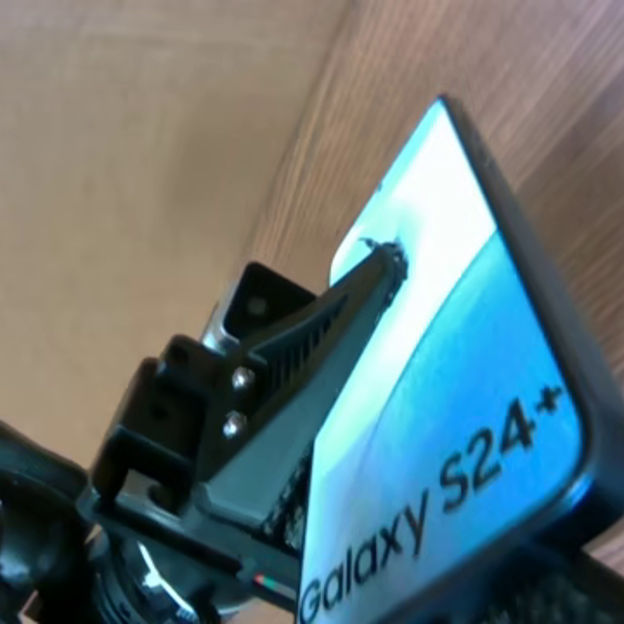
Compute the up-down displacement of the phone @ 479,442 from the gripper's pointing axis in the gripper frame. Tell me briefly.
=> Nudge it 18mm up.
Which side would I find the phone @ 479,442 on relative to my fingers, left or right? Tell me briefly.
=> From what I can see, right.
